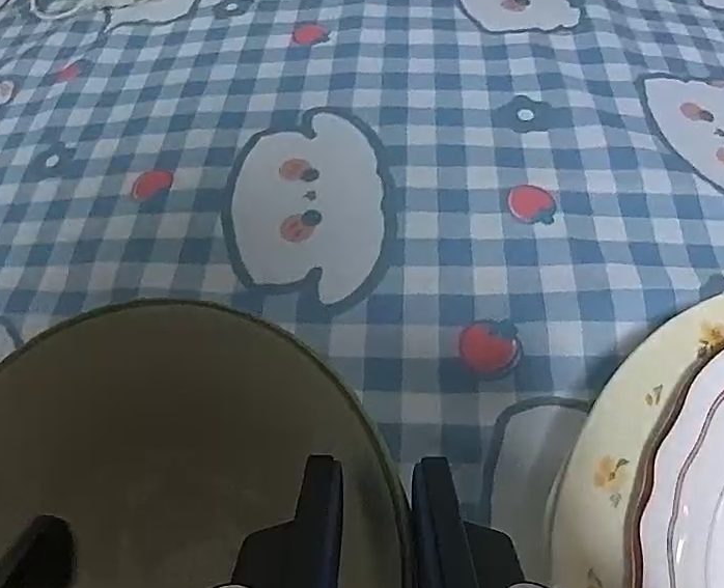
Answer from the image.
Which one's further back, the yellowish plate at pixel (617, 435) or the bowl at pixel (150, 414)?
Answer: the yellowish plate
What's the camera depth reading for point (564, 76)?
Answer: 32.9 cm
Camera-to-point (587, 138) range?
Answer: 30.3 cm
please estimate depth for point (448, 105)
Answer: 32.3 cm
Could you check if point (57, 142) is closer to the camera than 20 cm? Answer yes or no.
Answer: no
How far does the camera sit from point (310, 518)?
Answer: 9.7 cm
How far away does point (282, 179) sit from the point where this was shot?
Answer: 30.2 cm
